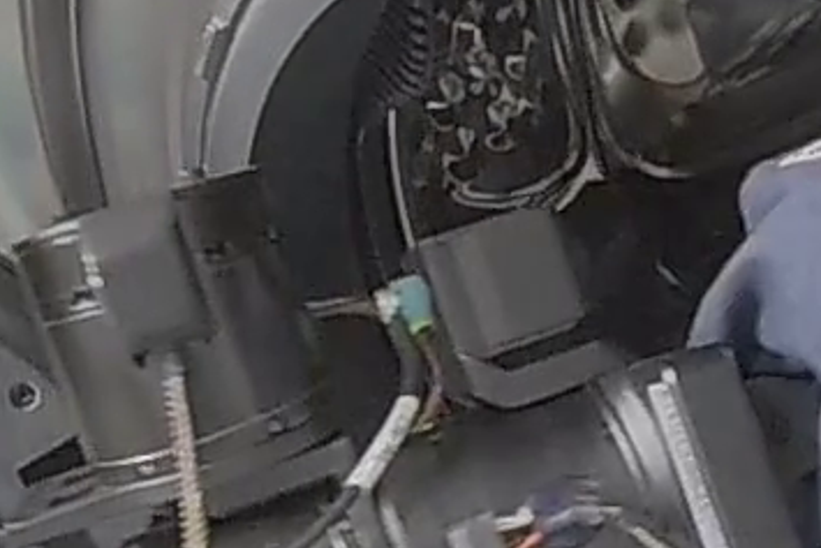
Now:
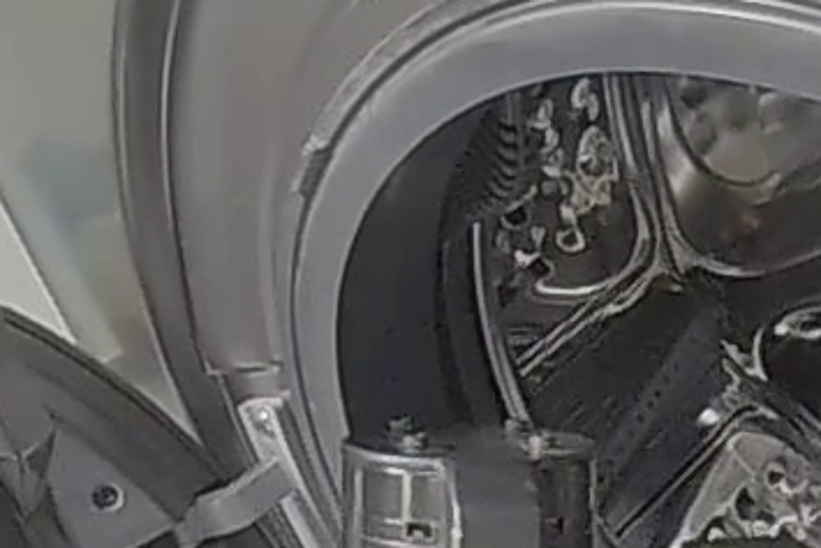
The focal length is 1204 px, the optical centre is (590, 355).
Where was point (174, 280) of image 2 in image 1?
[88, 180]
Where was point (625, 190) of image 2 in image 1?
[555, 93]
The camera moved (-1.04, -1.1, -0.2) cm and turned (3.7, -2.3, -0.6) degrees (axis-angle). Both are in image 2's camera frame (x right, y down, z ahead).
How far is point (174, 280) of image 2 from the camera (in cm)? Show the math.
In image 1: (88, 180)
Lens distortion: too large to triangulate
Estimated depth ≈ 38.2 cm
